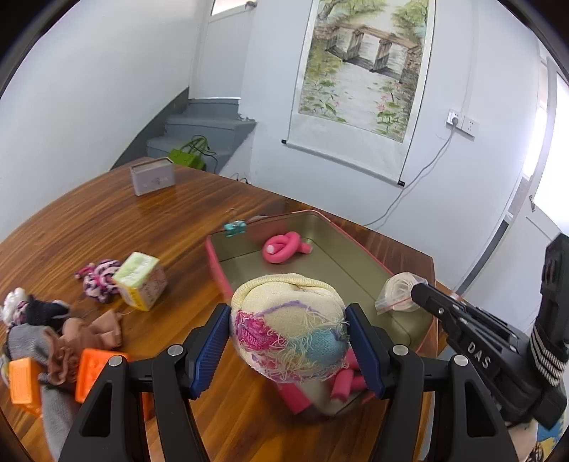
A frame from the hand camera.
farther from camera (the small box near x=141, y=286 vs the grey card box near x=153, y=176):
grey card box
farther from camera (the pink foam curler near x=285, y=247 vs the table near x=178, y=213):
table
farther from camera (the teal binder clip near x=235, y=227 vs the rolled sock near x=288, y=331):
teal binder clip
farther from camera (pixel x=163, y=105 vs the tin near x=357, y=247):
pixel x=163, y=105
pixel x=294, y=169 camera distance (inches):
54
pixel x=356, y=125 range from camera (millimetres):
1014
